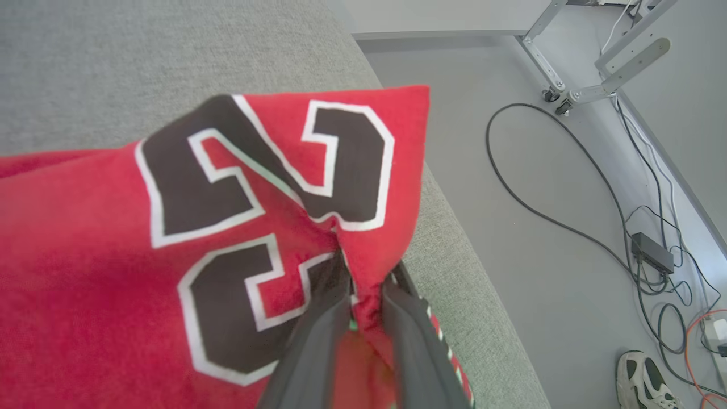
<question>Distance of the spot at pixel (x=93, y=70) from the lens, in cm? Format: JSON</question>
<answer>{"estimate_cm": 14.2}</answer>
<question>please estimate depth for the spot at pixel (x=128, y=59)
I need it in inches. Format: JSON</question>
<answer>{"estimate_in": 5.9}</answer>
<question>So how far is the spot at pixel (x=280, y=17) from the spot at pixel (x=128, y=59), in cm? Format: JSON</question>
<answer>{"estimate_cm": 11.5}</answer>
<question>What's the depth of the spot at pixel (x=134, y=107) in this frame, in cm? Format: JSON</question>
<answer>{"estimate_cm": 13.8}</answer>
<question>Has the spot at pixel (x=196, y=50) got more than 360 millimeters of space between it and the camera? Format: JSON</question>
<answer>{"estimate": false}</answer>
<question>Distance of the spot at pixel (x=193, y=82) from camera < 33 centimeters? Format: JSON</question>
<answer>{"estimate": true}</answer>
